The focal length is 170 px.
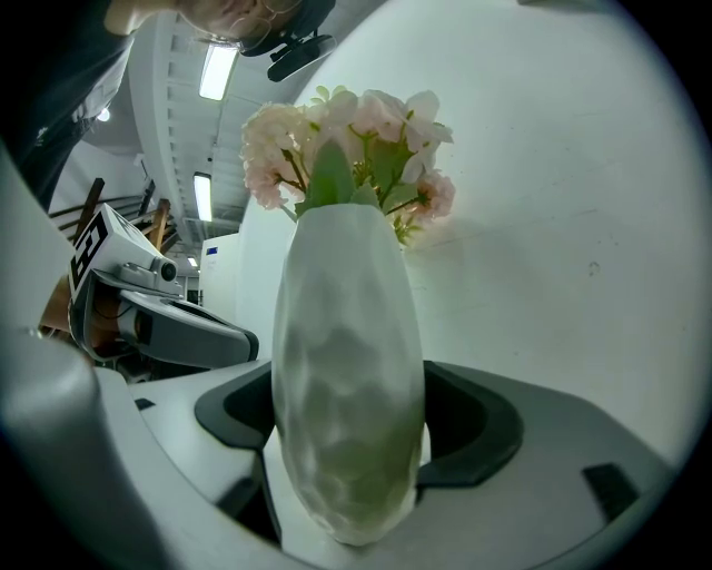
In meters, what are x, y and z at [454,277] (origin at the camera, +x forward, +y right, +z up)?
(0.117, 0.074, 0.004)

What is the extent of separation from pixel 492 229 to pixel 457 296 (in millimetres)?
54

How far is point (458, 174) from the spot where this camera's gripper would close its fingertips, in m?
0.17

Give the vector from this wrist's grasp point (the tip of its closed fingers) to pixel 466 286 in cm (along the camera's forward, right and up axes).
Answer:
(0.4, 8.7, 5.0)

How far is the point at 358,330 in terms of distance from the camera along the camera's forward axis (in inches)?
2.63

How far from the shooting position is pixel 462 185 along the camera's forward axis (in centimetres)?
10.9

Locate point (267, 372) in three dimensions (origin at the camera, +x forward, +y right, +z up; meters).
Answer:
(0.080, -0.049, -0.049)

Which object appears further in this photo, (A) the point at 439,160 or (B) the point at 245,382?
(A) the point at 439,160

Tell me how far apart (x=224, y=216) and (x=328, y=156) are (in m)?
3.83

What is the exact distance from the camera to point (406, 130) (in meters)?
0.07

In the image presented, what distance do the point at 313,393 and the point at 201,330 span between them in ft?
0.25

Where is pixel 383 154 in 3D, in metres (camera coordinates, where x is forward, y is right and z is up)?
(0.083, 0.015, 0.074)

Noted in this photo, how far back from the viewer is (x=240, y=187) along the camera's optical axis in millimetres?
2096

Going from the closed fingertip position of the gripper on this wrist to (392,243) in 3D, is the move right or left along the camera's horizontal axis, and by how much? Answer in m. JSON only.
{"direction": "right", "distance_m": 0.024}

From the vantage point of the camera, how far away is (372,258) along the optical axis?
0.07 m

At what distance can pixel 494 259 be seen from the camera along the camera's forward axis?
0.09 meters

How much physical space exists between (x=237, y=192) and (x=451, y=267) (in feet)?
10.44

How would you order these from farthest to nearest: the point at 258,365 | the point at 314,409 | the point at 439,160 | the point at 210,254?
1. the point at 210,254
2. the point at 439,160
3. the point at 258,365
4. the point at 314,409

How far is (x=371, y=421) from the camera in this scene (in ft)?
0.20

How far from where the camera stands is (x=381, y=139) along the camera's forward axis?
78mm

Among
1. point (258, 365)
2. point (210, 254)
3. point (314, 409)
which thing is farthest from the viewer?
point (210, 254)

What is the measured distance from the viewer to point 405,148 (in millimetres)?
80

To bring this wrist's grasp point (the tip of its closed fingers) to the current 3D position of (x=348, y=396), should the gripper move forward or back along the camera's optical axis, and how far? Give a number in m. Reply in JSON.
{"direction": "back", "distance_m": 0.044}

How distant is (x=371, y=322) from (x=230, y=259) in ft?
9.46

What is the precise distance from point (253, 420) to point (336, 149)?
0.481 ft
